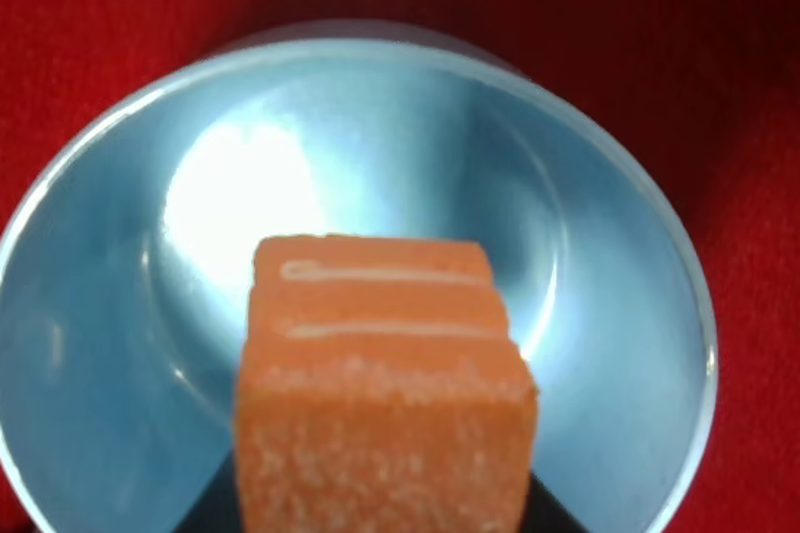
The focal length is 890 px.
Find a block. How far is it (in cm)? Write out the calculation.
Pixel: (386, 437)
Edge pixels: (235, 423), (535, 423)
Apparent size = 535 - 235 = 300 px
True size ≈ 2.6 cm
Distance = focal length × true size / apparent size = 890 × 2.6 / 300 = 7.7 cm
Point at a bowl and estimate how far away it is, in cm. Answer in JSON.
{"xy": [70, 395], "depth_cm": 16.4}
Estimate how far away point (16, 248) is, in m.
0.139
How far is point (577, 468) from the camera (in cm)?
17.2
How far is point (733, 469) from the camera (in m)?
0.214
